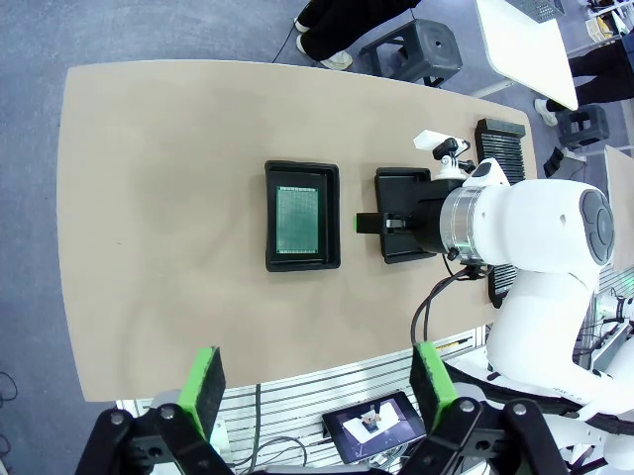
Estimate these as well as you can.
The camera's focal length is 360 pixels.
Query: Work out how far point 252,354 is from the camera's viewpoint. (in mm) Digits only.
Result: 617
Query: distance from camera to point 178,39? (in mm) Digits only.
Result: 1320
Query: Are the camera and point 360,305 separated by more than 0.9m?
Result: no
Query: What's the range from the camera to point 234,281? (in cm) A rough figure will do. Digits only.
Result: 60
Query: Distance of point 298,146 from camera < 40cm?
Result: no
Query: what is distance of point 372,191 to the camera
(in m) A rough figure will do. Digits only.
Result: 0.71
